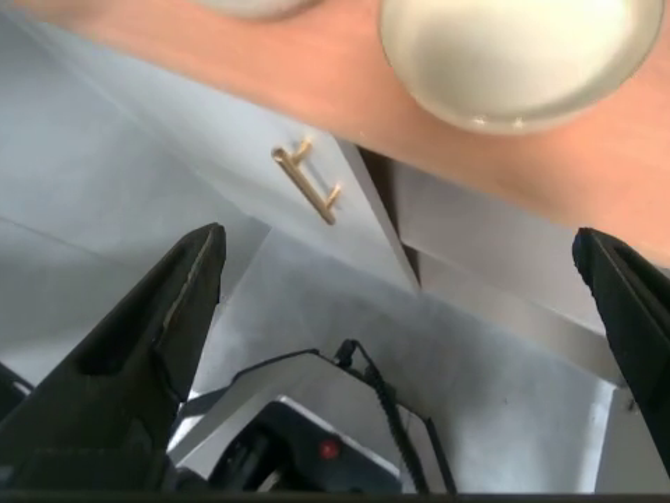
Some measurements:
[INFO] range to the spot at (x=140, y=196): 72.7 centimetres
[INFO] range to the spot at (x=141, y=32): 33.9 centimetres
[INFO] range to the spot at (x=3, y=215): 58.1 centimetres
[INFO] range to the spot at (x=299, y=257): 109.0 centimetres
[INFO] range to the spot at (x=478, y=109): 24.4 centimetres
